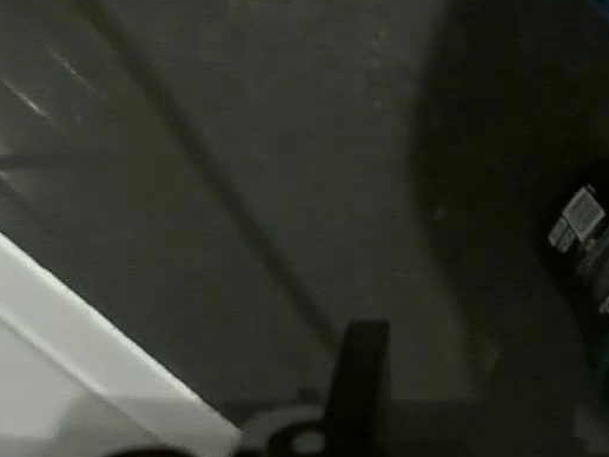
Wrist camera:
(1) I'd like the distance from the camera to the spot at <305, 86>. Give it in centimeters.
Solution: 31.3 centimeters.
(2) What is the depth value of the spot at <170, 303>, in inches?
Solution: 13.7 inches.
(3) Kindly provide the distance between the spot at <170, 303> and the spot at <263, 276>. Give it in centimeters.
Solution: 3.8 centimeters.
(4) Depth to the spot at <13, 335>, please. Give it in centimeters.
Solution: 32.3 centimeters.
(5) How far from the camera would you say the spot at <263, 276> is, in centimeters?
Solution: 33.9 centimeters.
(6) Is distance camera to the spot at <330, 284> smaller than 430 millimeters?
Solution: Yes.
